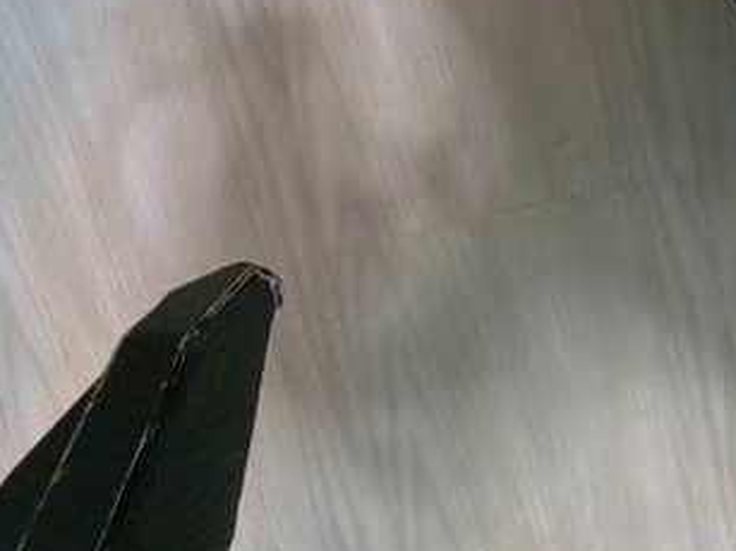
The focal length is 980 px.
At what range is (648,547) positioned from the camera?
18.03 inches

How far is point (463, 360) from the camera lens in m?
0.455

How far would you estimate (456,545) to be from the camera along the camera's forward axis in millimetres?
471

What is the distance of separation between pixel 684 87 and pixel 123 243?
264 millimetres

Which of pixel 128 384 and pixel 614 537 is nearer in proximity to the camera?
pixel 128 384

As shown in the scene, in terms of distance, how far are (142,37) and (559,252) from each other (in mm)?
211

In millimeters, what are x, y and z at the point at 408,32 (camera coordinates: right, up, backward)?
(18, 108, -429)

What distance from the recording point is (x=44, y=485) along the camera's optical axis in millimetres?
77

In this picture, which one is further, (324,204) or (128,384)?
(324,204)

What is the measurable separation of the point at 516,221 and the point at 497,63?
2.83 inches

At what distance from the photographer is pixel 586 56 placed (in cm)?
41.9

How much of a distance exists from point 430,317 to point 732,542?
0.584ft

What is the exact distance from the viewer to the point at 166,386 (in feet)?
0.277

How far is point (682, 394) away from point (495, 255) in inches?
4.27

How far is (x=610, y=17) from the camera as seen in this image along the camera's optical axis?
414 millimetres

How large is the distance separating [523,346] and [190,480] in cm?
37.6

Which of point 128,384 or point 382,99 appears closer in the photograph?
point 128,384

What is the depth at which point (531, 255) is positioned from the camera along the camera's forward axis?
442 millimetres

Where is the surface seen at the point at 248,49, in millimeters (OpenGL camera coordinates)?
(-53, 101, -441)

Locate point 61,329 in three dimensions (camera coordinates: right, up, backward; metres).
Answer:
(-0.139, -0.024, -0.477)

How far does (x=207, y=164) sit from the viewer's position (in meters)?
0.454
